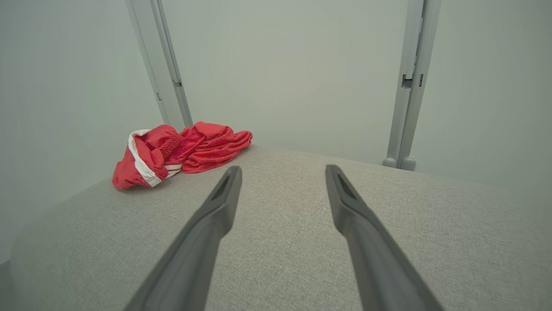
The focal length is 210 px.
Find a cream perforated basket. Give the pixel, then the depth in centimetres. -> I can't spot any cream perforated basket.
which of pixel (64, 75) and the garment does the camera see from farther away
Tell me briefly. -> Probably pixel (64, 75).
